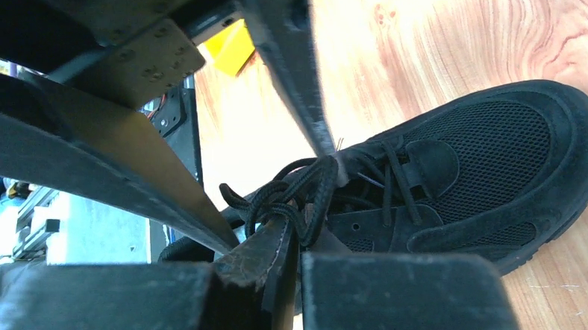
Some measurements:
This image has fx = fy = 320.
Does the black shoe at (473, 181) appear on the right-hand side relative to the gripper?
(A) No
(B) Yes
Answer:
(B)
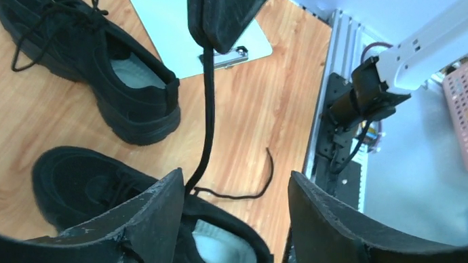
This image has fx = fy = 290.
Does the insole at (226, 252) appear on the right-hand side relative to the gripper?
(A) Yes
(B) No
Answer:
(B)
